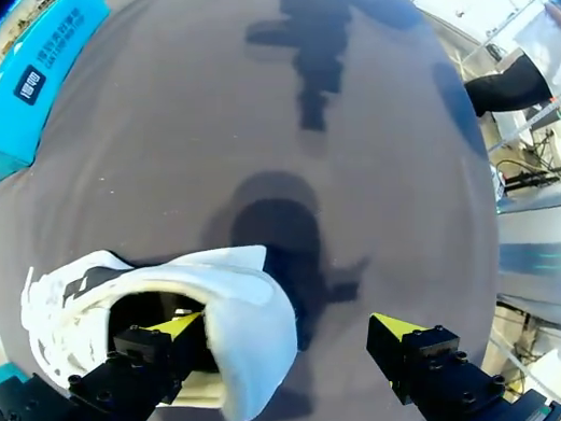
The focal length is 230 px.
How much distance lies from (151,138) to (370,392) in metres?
0.331

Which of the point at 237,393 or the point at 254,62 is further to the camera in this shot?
the point at 254,62

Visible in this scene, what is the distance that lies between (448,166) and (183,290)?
10.32 inches

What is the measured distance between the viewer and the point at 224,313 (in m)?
0.077

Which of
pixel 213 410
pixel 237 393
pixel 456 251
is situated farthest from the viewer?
pixel 456 251

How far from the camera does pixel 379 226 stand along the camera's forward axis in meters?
0.182

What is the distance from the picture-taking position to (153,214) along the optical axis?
0.177m

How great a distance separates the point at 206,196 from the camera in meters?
0.181

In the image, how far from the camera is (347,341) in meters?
0.167

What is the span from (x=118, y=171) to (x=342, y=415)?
1.093 ft

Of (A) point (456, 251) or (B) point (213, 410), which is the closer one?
(B) point (213, 410)

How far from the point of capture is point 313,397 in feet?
0.518

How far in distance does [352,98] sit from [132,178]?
22.4cm

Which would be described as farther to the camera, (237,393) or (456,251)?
(456,251)

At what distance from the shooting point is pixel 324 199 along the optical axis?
0.184 metres

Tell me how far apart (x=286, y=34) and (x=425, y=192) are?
23.3 centimetres

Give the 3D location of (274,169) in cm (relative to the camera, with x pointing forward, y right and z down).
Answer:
(18.6, -0.5, -3.4)

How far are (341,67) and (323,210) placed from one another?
16.1 cm

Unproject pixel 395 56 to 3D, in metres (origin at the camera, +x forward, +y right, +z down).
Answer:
(0.215, 0.143, -0.202)

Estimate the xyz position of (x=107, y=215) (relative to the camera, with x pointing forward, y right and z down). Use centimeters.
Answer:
(17.5, -16.9, 0.1)

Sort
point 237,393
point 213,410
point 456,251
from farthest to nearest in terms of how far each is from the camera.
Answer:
point 456,251
point 213,410
point 237,393

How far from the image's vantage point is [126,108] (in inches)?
7.55

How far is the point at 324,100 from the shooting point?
0.649ft
